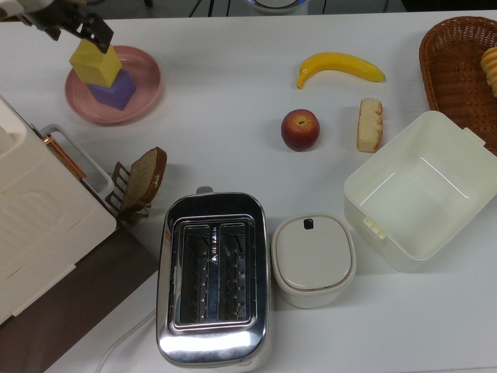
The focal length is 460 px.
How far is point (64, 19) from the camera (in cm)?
71.5
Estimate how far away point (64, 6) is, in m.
0.70
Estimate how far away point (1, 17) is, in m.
0.65
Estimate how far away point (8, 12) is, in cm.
64.6
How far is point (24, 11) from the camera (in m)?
0.66
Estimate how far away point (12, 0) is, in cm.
62.9
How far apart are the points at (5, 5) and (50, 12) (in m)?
0.06
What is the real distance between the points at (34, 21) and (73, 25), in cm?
5.8
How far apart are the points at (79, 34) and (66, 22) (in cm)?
3.1
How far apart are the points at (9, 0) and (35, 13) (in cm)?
4.9
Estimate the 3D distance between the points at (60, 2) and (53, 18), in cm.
2.6
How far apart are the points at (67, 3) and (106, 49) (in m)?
0.12
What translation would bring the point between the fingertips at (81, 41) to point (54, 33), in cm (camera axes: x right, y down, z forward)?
-4.2, -1.1, -1.2
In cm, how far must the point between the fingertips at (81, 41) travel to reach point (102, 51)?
4.9
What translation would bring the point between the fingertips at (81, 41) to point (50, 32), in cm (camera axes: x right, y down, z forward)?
-4.2, -0.8, -2.5
